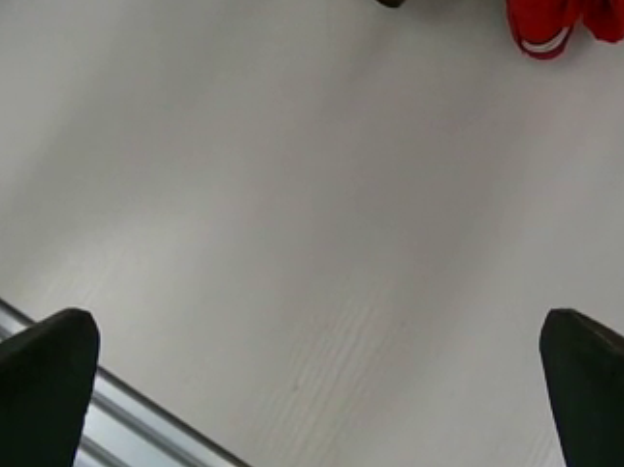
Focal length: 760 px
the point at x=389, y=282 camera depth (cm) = 50.0
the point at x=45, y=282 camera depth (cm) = 55.3
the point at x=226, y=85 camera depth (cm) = 54.8
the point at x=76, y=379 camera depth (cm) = 13.9
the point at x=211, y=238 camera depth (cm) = 53.1
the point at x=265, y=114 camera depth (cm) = 53.8
